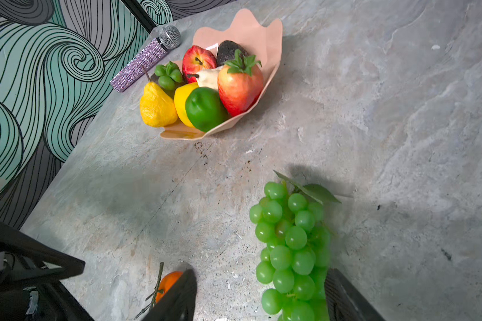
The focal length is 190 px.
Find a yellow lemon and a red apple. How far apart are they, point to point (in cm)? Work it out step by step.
Yellow lemon: at (178, 98), depth ≈ 29.0 cm
Red apple: at (199, 60), depth ≈ 32.1 cm
Difference in the image plane ≈ 7.3 cm
Depth difference = 32.1 − 29.0 = 3.1 cm
Total distance = √(difference in the image plane² + depth difference²) = √(7.3² + 3.1²) = 7.9 cm
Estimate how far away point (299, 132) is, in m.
0.28
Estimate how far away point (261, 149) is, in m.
0.29
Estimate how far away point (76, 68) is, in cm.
58.2
